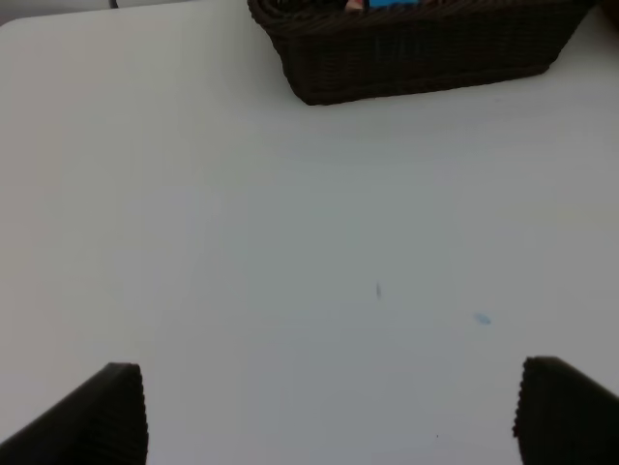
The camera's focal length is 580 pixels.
- Give the along-axis distance from the fingertip plane to the dark basket near x=340, y=55. Give it in centimetres. Just the number.
= 36.4
- how much up/down does the arm need to go, in the tool frame, to face the dark basket near x=340, y=55 straight on
Give it in centimetres. Just the number. Count down as positive.
= -2.6
- Looking at the image, does the dark basket near x=340, y=55 sit to the right of the end effector?
= Yes
